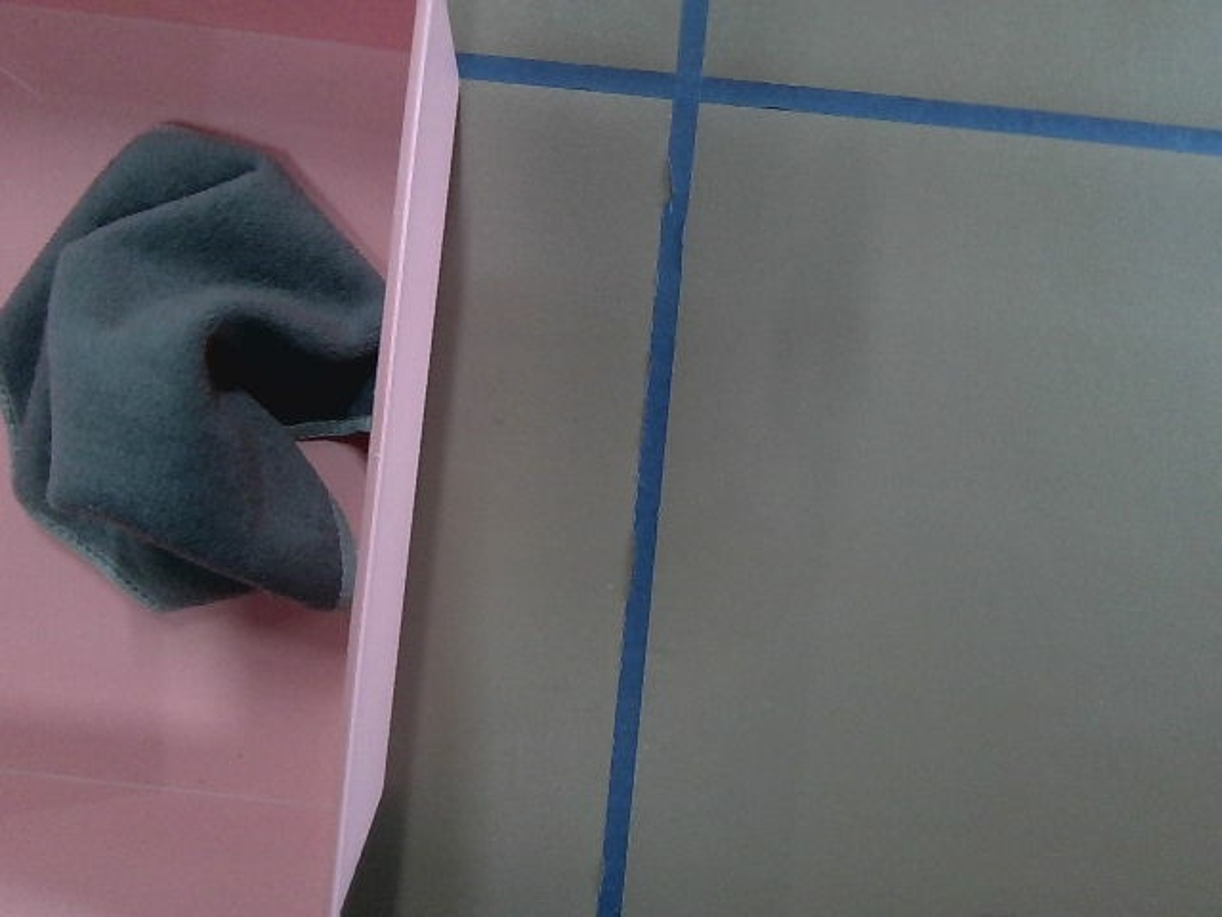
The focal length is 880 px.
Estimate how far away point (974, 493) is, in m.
0.361
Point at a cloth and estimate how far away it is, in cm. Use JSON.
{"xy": [188, 333], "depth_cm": 28.9}
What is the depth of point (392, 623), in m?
0.329
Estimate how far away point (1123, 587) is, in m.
0.365
